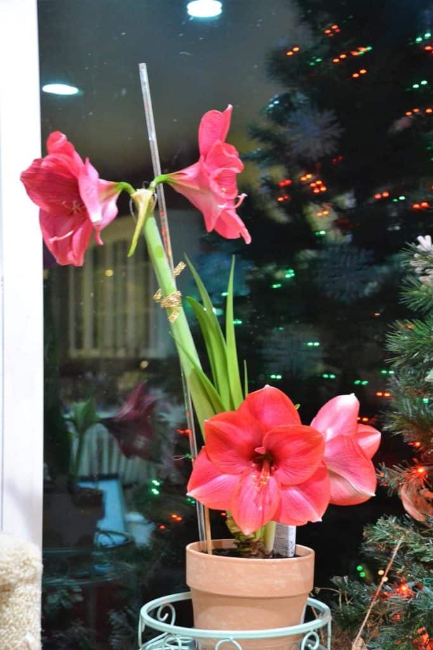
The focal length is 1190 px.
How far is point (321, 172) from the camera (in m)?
1.930
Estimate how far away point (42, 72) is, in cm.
187.1
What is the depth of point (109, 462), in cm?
185.9
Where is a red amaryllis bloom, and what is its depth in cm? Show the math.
Location: (262, 464)
Opposite edges: (210, 418), (321, 515)
Size in pixels = sqrt((321 - 210)^2 + (515 - 418)^2) = 147 px
Actual size ≈ 17.5 cm
Depth = focal length * actual size / size in pixels = 1190 * 17.5 / 147 = 141.7 cm
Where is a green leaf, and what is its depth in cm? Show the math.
Location: (232, 346)
Opposite edges: (233, 255), (236, 407)
Size in pixels = sqrt((236 - 233)^2 + (407 - 255)^2) = 152 px
Actual size ≈ 19.2 cm
Depth = focal length * actual size / size in pixels = 1190 * 19.2 / 152 = 150.3 cm
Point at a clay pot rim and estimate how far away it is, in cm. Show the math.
Location: (232, 559)
Opposite edges: (186, 550), (313, 555)
Size in pixels = sqrt((313 - 186)^2 + (555 - 550)^2) = 127 px
Actual size ≈ 15.9 cm
Depth = focal length * actual size / size in pixels = 1190 * 15.9 / 127 = 149.0 cm
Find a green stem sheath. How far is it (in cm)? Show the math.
Location: (167, 290)
Opposite edges: (139, 190), (201, 428)
Size in pixels = sqrt((201 - 139)^2 + (428 - 190)^2) = 246 px
Actual size ≈ 31.2 cm
Depth = focal length * actual size / size in pixels = 1190 * 31.2 / 246 = 150.9 cm
